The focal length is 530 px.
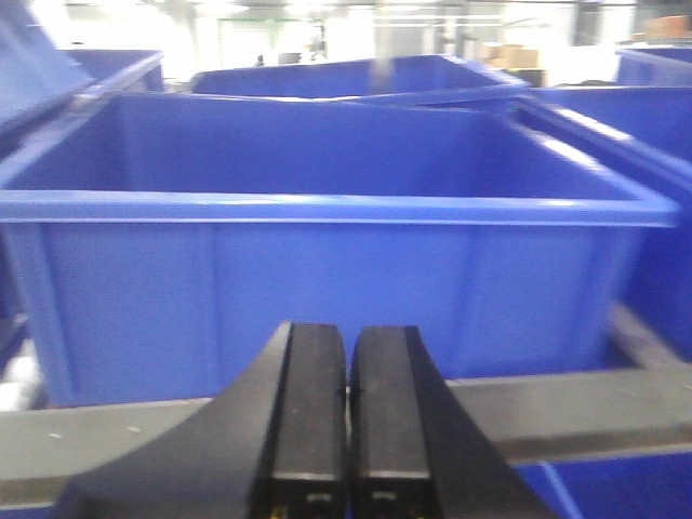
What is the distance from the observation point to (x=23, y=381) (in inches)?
16.81

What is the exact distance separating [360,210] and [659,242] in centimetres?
32.3

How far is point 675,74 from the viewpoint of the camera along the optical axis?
3.959 ft

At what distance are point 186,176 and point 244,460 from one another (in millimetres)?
621

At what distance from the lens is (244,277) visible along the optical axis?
372mm

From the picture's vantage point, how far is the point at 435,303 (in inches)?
16.11

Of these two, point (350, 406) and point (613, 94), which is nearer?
point (350, 406)

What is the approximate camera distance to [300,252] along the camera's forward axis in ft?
1.217

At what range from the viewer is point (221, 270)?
36.6 cm

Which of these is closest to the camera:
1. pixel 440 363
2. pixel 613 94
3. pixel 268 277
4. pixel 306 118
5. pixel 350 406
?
pixel 350 406

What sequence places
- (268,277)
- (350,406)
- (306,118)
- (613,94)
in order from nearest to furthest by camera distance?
(350,406)
(268,277)
(306,118)
(613,94)

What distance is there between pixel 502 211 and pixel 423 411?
1.003ft

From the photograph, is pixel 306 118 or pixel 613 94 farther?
pixel 613 94

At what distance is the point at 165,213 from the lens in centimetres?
33.6

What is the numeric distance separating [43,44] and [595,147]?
2.111 feet

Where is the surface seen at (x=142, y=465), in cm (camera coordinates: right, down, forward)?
(-2.4, 2.9, 6.7)

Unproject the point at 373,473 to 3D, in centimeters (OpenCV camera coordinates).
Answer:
(0.5, 3.2, 7.3)

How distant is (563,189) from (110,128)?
1.535 ft

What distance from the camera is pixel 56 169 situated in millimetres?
430

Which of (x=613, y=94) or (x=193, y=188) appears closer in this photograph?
(x=193, y=188)

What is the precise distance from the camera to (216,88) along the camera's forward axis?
3.538 feet

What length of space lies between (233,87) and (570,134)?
0.674 meters

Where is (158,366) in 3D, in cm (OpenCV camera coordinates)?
(-12.9, 9.6, 39.5)
